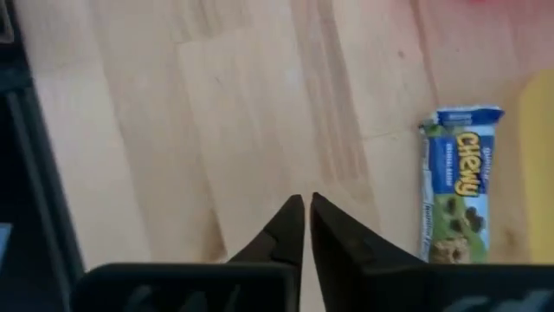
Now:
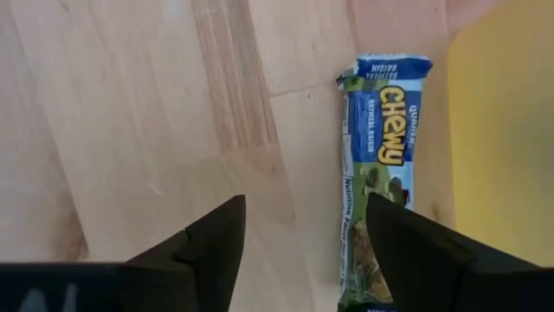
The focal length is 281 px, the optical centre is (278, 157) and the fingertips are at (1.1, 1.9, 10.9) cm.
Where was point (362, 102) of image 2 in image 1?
[441, 145]
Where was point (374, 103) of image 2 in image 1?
[452, 146]
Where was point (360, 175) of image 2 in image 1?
[439, 203]
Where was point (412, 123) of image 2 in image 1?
[486, 162]
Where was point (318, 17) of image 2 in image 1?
[402, 75]
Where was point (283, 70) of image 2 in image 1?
[373, 118]
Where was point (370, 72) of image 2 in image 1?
[447, 120]
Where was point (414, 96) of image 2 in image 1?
[487, 140]
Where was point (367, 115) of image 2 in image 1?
[445, 156]
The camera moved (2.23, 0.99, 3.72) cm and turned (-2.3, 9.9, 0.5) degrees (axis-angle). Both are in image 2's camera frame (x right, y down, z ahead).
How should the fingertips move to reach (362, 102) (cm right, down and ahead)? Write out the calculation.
Match in image 1: (441, 145)
Lens distortion: small
Corrected for the turn = (441, 145) rotated by (2.3, -9.9, -0.5) degrees = (382, 134)
Parallax in y = 134 - 102 = 32 px
Pixels from centre = 134 - 157 = -23 px
Depth = (focal length * move down - pixels from centre * move ahead) / parallax = (281 * 0.99 - (-23) * 3.72) / 32 = (278.19 - (-85.56)) / 32 = 363.75 / 32 = 11.4 cm
Right of the camera = (x - centre x) * depth / focal length = (362 - 278) * 11.4 / 281 = 3.4 cm
Down from the camera = (y - centre y) * depth / focal length = (102 - 157) * 11.4 / 281 = -2.2 cm
Offset = (right, down, depth) - fingertips = (3.4, -2.2, 11.4) - (1.1, 1.9, 10.9) = (2.3, -4.1, 0.5) cm
If I closed now, would that point be between the fingertips? no
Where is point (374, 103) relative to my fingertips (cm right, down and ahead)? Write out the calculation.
Match in image 1: (452, 146)
Lens distortion: small
Corrected for the turn = (452, 146) rotated by (2.3, -9.9, -0.5) degrees = (391, 135)
Parallax in y = 135 - 103 = 32 px
Pixels from centre = 135 - 157 = -22 px
Depth = (focal length * move down - pixels from centre * move ahead) / parallax = (281 * 0.99 - (-22) * 3.72) / 32 = (278.19 - (-81.84)) / 32 = 360.03 / 32 = 11.3 cm
Right of the camera = (x - centre x) * depth / focal length = (374 - 278) * 11.3 / 281 = 3.9 cm
Down from the camera = (y - centre y) * depth / focal length = (103 - 157) * 11.3 / 281 = -2.2 cm
Offset = (right, down, depth) - fingertips = (3.9, -2.2, 11.3) - (1.1, 1.9, 10.9) = (2.8, -4.1, 0.4) cm
If I closed now, would that point be between the fingertips? no
